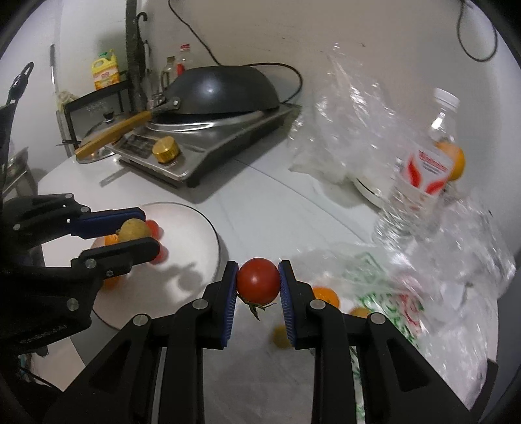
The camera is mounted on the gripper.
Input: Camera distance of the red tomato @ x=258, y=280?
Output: I'd say 102 mm.
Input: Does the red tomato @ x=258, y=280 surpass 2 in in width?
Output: No
